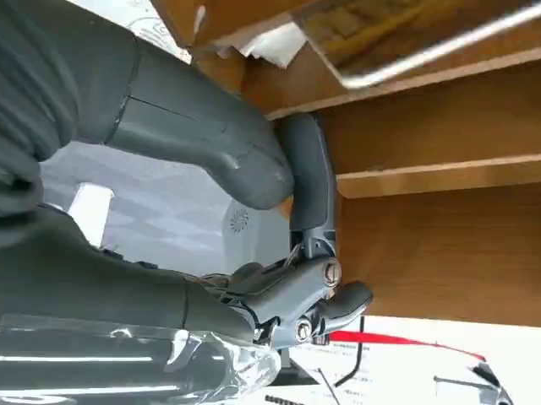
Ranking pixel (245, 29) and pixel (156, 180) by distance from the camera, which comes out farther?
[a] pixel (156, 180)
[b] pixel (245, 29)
a
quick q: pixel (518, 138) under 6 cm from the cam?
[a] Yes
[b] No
b
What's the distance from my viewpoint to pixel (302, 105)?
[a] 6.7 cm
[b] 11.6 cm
b
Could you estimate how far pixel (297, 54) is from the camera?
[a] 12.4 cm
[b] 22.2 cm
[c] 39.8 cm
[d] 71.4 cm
a
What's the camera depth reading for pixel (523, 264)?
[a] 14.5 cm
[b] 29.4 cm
a
